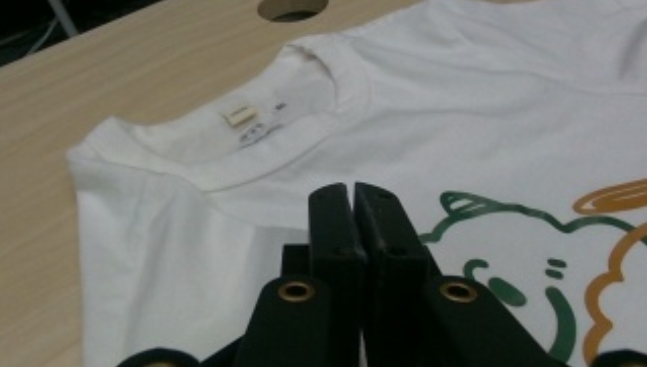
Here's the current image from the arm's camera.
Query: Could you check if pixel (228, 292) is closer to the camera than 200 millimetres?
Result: Yes.
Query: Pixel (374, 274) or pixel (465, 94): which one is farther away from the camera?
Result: Pixel (465, 94).
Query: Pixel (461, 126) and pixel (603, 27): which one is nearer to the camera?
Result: Pixel (461, 126).
